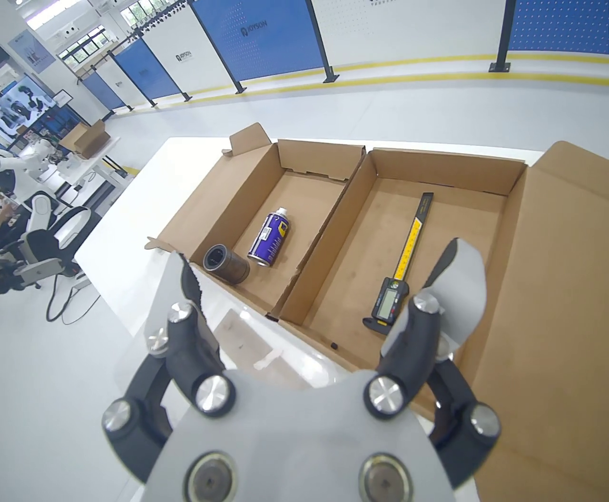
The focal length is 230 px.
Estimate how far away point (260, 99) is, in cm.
281.3
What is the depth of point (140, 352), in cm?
34.2
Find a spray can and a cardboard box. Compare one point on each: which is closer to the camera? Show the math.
Spray can: at (265, 248), depth ≈ 39.9 cm
Cardboard box: at (85, 140), depth ≈ 196.8 cm
Comparison: 39.9 < 196.8
Answer: spray can
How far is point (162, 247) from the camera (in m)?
0.48
